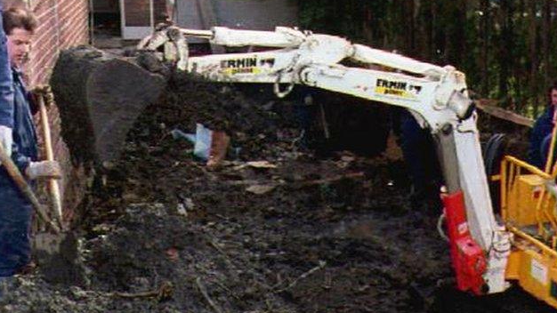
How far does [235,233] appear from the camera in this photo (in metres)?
7.75

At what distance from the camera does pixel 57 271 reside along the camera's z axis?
17.8 feet

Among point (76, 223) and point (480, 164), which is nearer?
point (480, 164)

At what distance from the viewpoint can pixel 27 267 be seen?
18.4ft

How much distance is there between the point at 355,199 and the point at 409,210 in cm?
56

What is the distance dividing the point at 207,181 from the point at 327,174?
1.22m

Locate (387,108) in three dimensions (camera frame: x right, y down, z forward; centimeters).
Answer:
(105, -47, 1009)

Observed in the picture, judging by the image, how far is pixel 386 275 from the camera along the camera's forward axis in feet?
23.2

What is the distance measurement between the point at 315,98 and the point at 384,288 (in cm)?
343

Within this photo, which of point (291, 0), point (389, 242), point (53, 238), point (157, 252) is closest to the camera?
point (53, 238)

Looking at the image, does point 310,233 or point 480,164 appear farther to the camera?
point 310,233

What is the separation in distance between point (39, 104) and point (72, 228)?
111 centimetres

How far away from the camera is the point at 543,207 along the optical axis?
574cm

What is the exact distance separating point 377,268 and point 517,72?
4183 millimetres

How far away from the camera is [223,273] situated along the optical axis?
648cm

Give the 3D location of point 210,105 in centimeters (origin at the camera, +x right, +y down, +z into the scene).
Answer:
(-62, -46, 958)

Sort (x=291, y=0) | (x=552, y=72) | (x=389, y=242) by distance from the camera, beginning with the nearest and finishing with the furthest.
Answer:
(x=389, y=242) < (x=552, y=72) < (x=291, y=0)

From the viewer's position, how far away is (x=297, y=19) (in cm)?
1648

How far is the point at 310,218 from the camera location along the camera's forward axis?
333 inches

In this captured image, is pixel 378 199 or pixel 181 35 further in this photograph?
pixel 378 199

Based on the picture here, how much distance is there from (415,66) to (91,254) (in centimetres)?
214

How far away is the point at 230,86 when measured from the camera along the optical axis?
9.97m

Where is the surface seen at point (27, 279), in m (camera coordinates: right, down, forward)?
(-1.22, 0.60, 5.19)
